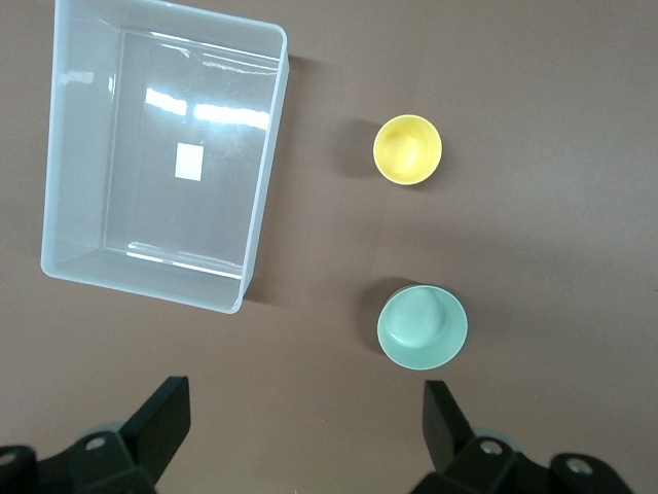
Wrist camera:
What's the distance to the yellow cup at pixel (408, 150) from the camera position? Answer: approximately 52.5 cm
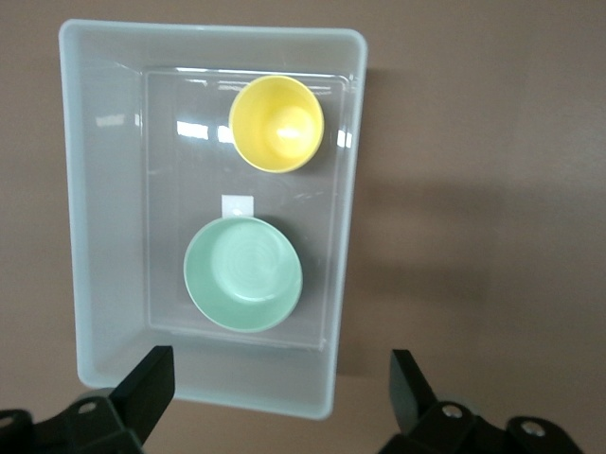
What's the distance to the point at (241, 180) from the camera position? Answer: approximately 39.6 cm
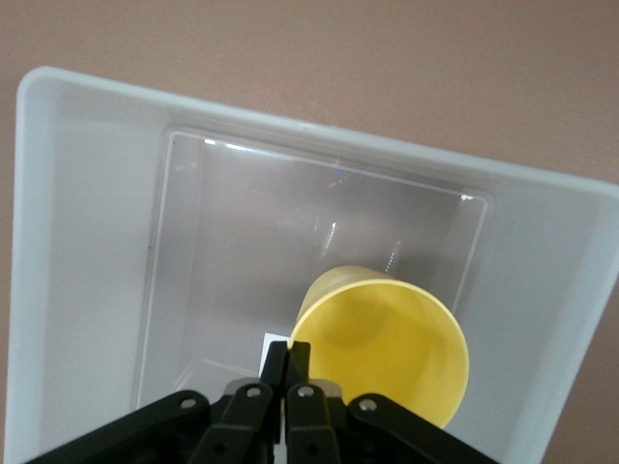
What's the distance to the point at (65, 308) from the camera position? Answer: approximately 19.6 cm
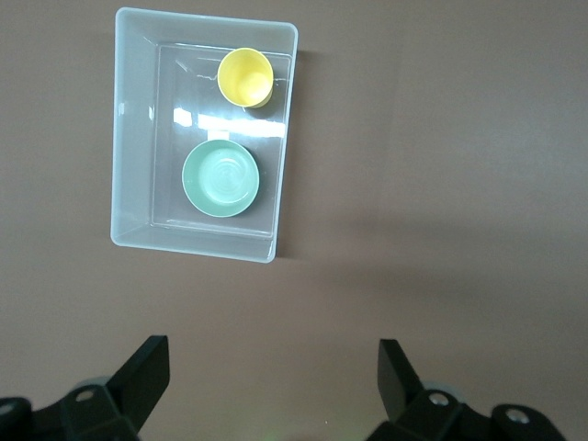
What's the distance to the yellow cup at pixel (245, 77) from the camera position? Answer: approximately 56.0 cm
